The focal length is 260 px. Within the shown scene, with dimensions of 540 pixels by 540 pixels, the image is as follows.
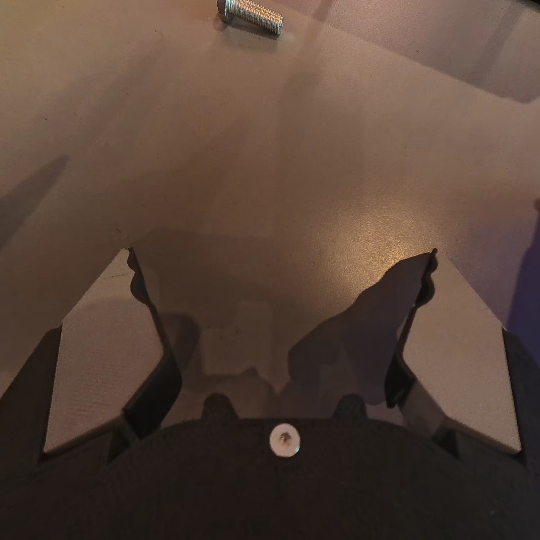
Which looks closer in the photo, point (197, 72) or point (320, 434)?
point (320, 434)

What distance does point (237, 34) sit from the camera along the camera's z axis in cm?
15.6

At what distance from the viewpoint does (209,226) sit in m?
0.144

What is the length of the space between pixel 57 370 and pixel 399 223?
153 mm

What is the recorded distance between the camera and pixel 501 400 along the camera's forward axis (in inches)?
2.32

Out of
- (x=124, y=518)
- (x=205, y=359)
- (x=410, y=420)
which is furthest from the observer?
(x=205, y=359)

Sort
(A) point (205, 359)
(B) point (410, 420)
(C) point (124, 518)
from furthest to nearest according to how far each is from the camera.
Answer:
(A) point (205, 359), (B) point (410, 420), (C) point (124, 518)

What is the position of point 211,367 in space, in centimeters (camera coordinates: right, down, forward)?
(-2.9, 4.9, 13.5)

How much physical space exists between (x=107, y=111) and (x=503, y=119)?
0.232 m

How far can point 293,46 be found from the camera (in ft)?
0.503

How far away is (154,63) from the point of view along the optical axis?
156 mm

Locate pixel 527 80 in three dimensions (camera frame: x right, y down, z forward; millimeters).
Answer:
(156, -115, 145)

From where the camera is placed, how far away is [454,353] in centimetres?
7.0

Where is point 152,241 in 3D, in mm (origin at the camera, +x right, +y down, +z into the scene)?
(-63, -16, 144)

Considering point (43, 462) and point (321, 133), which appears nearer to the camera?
point (43, 462)

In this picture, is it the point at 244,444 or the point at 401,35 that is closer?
the point at 244,444

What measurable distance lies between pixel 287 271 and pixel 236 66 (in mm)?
127

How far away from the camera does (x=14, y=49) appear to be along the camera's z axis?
0.524 ft

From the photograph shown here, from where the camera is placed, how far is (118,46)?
0.158m

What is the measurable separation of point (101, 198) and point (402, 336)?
0.530ft

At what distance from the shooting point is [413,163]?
0.142m
